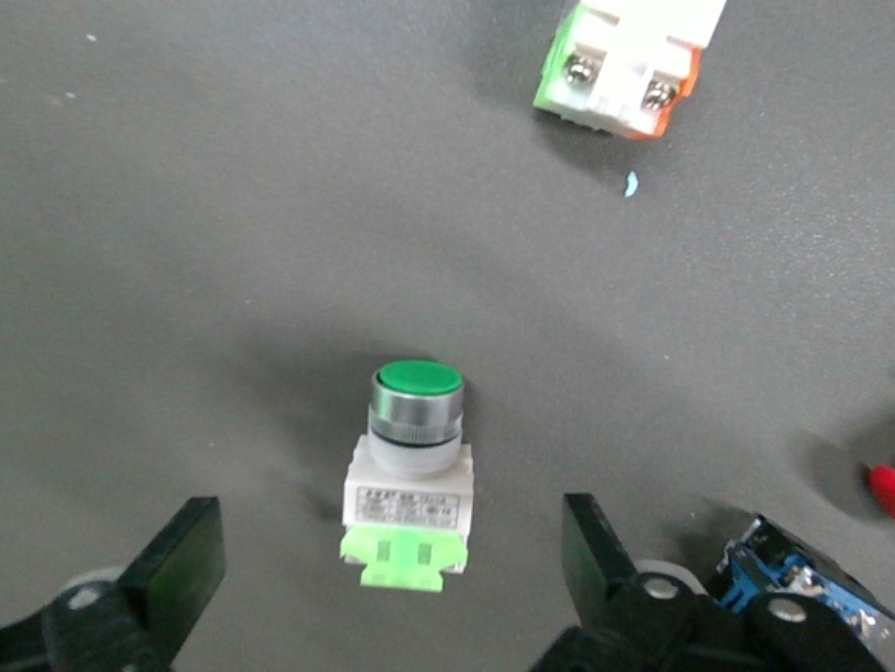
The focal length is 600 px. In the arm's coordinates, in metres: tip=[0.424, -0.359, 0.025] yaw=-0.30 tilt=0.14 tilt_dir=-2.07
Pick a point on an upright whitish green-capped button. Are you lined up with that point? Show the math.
Upright whitish green-capped button: at (412, 466)
Spot straight below the gripper: (395, 526)
Offset right in the image ~ 0.005 m
Offset up in the image ~ 0.017 m
Image right, in the arm's axes = (cos(yaw), sin(yaw)) = (cos(-0.30), sin(-0.30)) = (0.955, -0.296)
Image up, in the arm's axes = (-sin(yaw), cos(yaw)) = (0.296, 0.955)
Move = offset right * image right + offset up * image up = 0.005 * (0.955, -0.296) + 0.017 * (0.296, 0.955) = (0.010, 0.015) m
Target = tip + move = (0.424, -0.359) + (0.010, 0.015) = (0.434, -0.344) m
Distance to move = sqrt(0.010**2 + 0.015**2) = 0.018 m
Lined up (within 0.02 m)? 0.018 < 0.02, so yes
